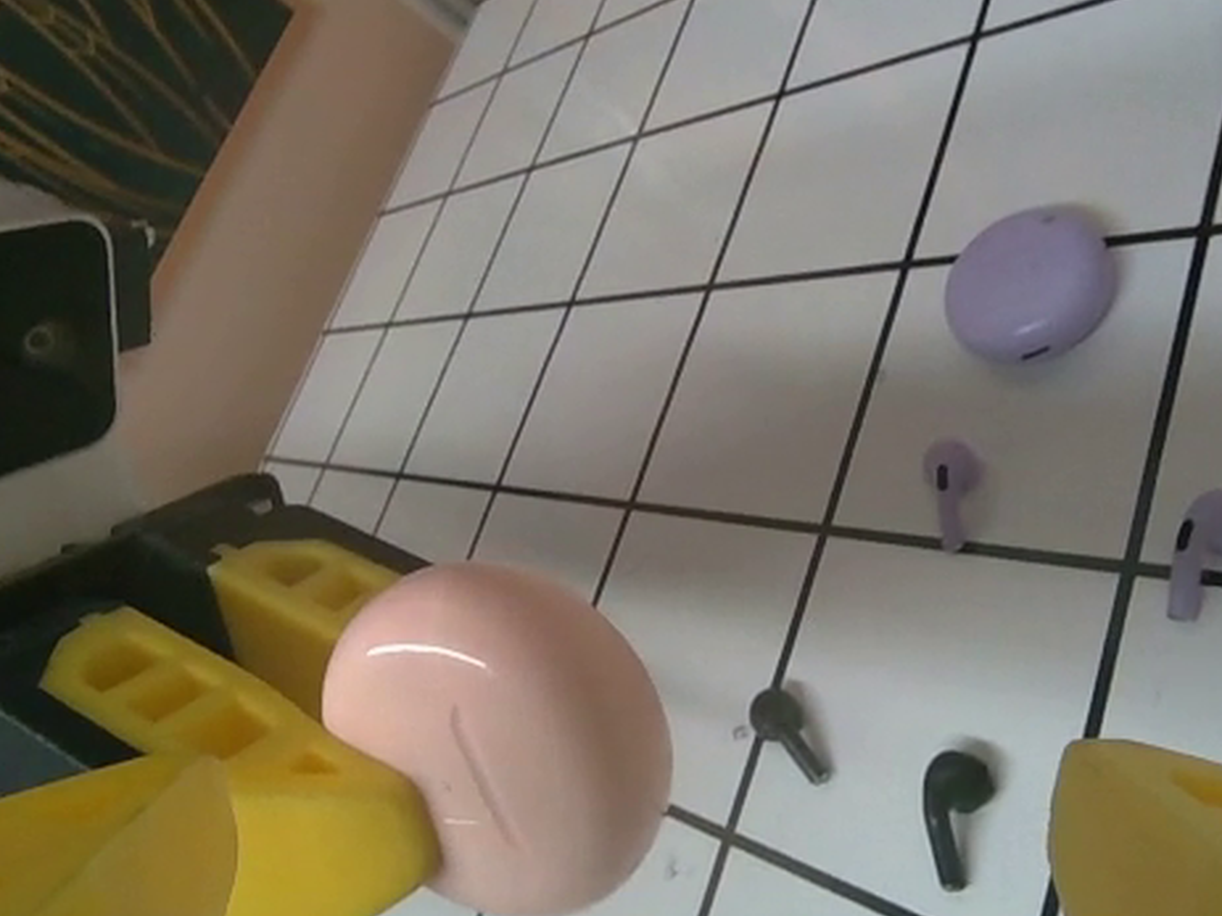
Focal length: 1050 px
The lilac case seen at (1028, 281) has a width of 5 cm.
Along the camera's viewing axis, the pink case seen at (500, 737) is 13 cm out.
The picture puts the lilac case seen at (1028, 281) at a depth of 30 cm.
